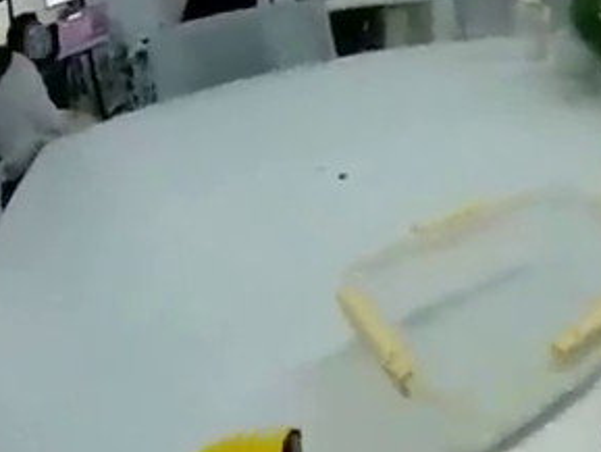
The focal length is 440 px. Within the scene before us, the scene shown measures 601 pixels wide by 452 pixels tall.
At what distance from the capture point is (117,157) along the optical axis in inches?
27.40

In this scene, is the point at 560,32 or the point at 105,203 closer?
the point at 105,203

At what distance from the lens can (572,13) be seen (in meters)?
0.570

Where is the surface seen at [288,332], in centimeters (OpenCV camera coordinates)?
(-1.1, 7.0, 29.6)

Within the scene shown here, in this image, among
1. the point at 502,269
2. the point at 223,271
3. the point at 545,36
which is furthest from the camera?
the point at 545,36

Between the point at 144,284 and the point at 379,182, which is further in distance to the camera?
the point at 379,182

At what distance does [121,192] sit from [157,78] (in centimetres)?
47.3

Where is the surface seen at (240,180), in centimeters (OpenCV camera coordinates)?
(-7.2, -5.2, 51.5)

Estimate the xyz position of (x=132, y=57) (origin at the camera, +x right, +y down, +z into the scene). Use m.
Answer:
(-1.510, -1.336, 3.353)

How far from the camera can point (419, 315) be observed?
281 millimetres

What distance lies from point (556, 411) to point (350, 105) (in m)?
0.576

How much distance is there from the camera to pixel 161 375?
0.933 ft

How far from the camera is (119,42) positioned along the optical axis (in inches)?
139.66

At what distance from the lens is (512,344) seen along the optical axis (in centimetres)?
23.9

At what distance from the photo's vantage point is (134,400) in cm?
26.9

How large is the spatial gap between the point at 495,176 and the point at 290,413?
1.025ft

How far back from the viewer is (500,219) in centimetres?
34.6

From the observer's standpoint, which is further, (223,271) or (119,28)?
(119,28)

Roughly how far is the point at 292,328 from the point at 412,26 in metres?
3.003

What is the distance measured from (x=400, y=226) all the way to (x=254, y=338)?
0.160 m

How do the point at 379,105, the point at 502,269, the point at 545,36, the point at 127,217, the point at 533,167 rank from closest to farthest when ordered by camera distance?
the point at 502,269 < the point at 533,167 < the point at 127,217 < the point at 379,105 < the point at 545,36

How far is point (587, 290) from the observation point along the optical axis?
0.257m

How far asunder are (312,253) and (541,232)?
19.0 cm
